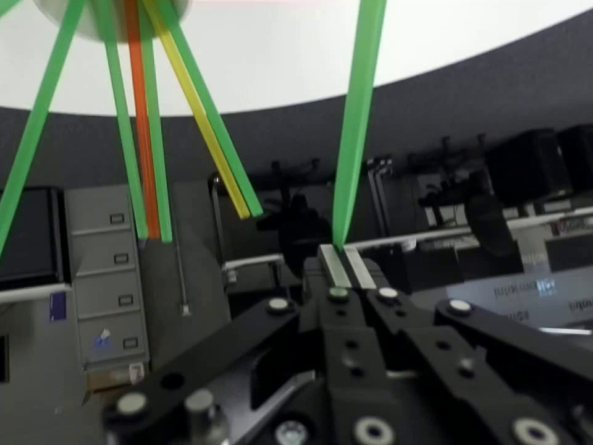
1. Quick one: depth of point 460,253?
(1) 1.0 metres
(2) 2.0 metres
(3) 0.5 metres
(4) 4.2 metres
4
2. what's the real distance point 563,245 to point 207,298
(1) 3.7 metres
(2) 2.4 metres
1
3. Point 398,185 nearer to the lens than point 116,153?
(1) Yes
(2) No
2
